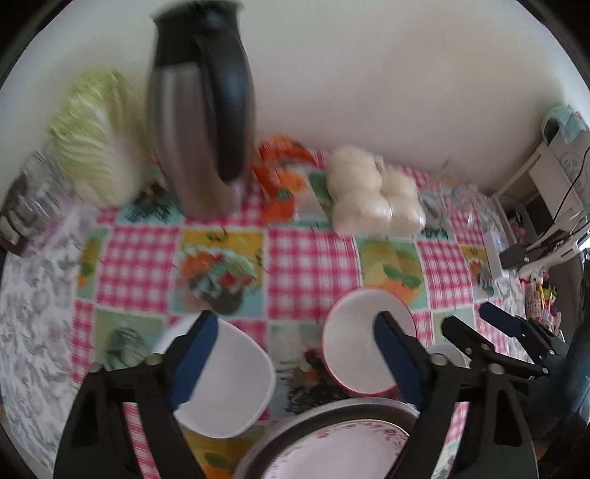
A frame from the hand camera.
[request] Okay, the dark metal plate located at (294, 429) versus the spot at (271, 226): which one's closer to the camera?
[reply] the dark metal plate located at (294, 429)
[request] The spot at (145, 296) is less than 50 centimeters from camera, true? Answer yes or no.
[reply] yes
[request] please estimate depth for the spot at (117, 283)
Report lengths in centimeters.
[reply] 23.5 centimeters
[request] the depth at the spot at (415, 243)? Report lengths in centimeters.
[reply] 34.5 centimeters
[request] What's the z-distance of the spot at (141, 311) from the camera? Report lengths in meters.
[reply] 0.230 meters
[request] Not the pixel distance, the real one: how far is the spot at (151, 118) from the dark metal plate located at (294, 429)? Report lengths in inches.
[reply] 13.0 inches
